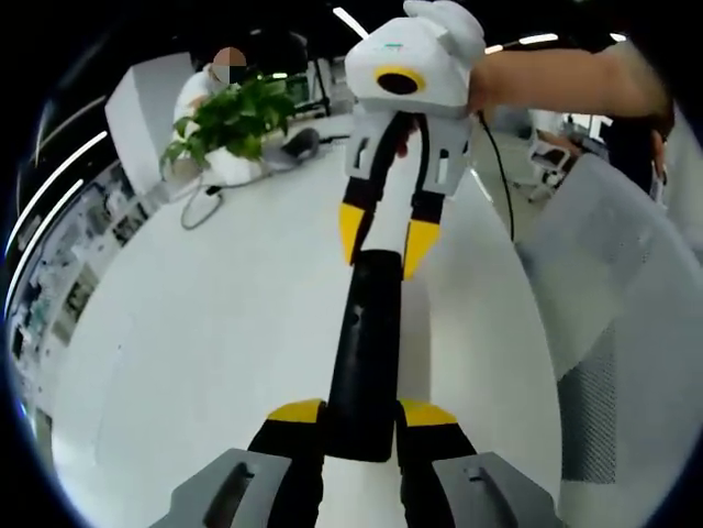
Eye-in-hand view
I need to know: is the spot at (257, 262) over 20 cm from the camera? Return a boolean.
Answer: True
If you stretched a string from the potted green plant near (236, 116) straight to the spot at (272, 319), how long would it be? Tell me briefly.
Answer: Close to 44.5 cm.
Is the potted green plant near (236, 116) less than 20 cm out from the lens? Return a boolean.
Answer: False
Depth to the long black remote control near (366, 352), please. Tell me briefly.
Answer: 12.5 cm.
